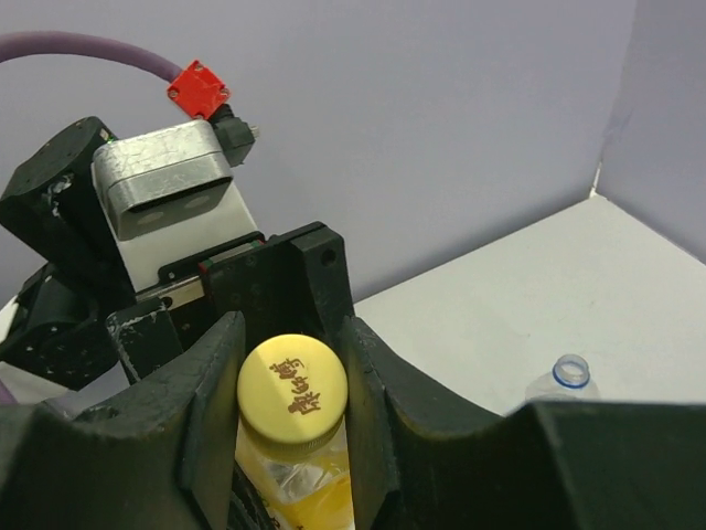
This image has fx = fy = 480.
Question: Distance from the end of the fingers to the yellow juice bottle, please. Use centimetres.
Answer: 2.5 centimetres

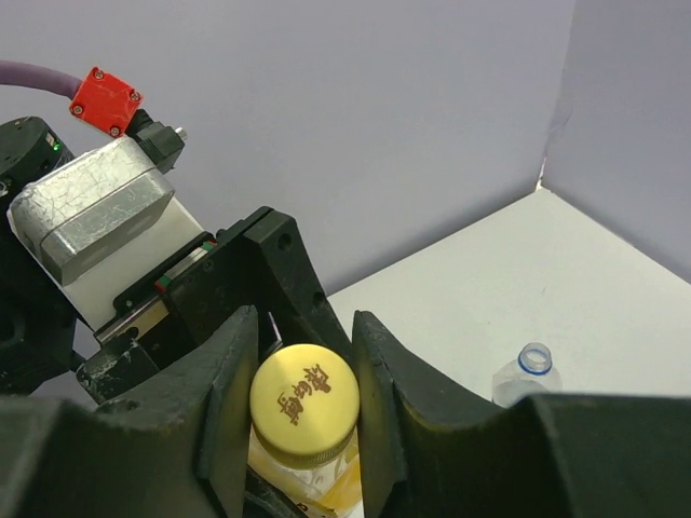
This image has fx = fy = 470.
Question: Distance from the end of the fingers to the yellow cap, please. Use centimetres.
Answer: 3.3 centimetres

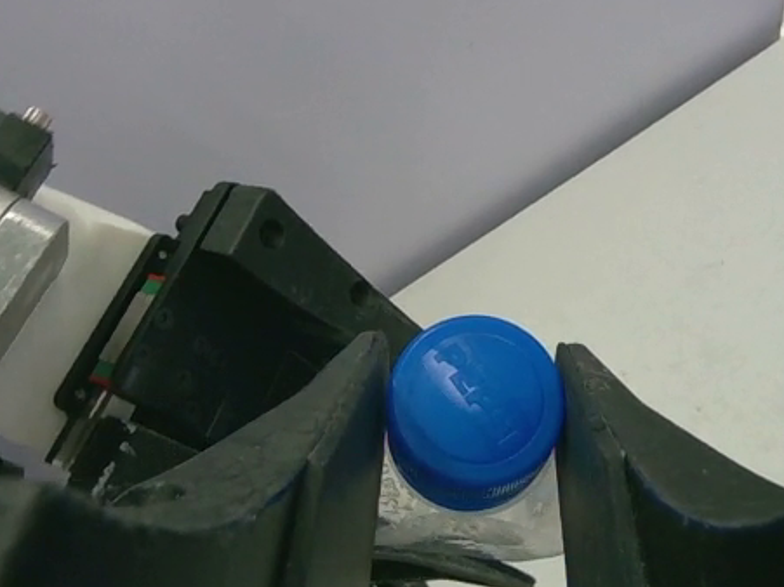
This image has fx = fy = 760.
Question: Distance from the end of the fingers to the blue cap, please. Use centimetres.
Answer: 2.7 centimetres

